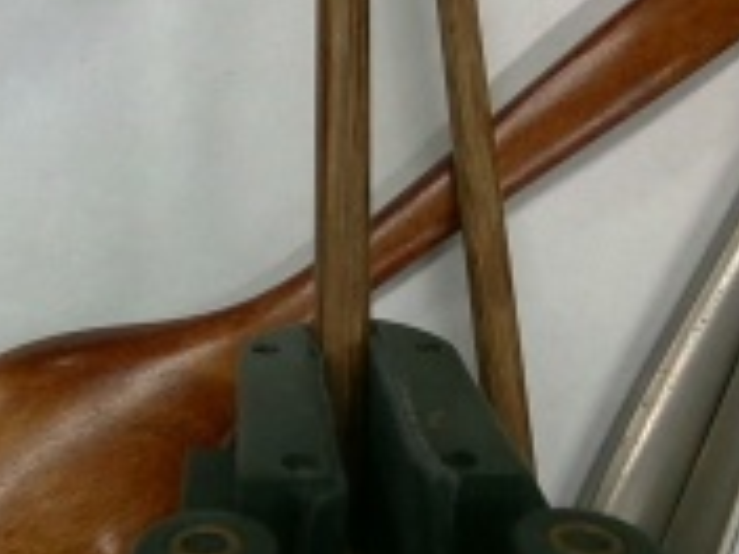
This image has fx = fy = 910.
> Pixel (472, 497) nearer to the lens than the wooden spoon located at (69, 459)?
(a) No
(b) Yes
b
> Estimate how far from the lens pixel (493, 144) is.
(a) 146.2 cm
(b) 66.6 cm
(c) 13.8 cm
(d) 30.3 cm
c
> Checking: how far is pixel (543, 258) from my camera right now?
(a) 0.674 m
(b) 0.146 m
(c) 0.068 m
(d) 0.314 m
b
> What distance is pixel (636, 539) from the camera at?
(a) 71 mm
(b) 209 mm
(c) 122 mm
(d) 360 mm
a
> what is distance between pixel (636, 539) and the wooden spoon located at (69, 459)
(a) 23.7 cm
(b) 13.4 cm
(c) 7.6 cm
c
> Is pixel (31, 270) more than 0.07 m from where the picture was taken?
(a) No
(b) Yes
b
